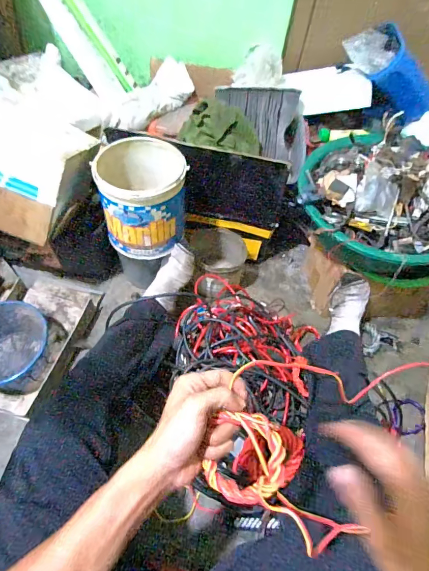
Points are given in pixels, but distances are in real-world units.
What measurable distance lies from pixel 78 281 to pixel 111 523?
0.701m

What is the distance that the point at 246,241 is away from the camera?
0.962 meters

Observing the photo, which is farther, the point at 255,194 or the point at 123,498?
the point at 255,194

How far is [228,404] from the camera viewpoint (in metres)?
0.331

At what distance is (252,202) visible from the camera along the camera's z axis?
88.5 centimetres

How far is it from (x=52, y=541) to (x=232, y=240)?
0.767 m

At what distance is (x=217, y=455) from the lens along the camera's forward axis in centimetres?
33.8

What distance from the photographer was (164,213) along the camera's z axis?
0.719m

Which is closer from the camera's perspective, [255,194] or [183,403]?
[183,403]

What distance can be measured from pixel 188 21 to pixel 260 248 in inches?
24.39

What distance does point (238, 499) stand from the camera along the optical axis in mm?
326

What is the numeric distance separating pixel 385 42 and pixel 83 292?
92.1 cm

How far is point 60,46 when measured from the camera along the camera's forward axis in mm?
931

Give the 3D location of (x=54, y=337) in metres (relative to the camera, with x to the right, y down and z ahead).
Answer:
(-0.394, 0.128, 0.849)

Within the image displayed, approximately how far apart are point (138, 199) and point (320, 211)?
0.353 m

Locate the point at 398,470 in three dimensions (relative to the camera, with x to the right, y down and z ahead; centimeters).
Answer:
(14.9, 15.0, 28.9)

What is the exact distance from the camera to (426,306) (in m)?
0.943

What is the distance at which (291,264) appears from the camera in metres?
1.035

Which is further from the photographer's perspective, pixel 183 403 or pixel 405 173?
pixel 405 173

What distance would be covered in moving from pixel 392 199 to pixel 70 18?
0.812 metres

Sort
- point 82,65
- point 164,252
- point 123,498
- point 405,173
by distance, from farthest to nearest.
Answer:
point 82,65 > point 164,252 > point 405,173 > point 123,498

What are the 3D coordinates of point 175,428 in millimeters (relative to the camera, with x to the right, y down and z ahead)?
(-36, 131, 319)

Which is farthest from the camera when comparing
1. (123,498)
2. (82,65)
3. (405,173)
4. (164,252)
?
(82,65)
